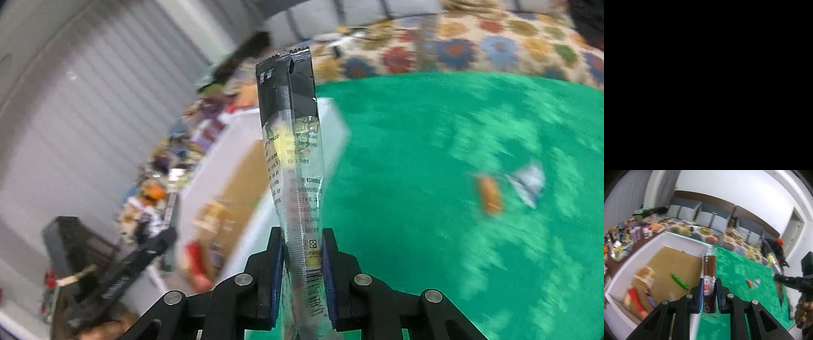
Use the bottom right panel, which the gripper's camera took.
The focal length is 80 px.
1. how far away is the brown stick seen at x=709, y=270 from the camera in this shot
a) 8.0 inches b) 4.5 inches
b
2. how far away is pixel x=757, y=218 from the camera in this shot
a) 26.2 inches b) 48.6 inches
b
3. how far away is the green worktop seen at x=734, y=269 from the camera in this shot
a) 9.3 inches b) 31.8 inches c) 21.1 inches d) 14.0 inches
c
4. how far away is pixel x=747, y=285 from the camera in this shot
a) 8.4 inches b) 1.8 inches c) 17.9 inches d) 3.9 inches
c
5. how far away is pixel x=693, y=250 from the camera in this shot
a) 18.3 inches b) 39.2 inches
a
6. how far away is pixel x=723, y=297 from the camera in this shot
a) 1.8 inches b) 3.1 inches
b
